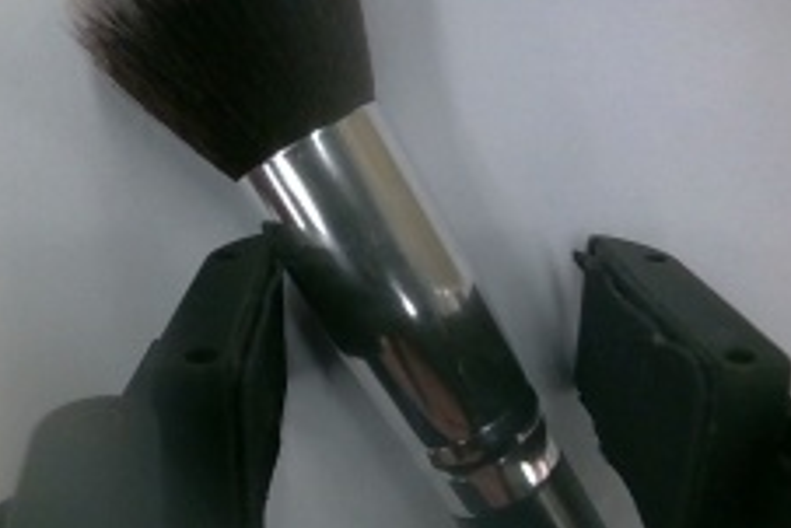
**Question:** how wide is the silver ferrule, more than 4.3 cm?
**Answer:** no

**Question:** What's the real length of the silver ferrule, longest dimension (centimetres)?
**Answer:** 5 cm

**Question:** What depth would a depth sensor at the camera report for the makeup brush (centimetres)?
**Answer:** 9 cm

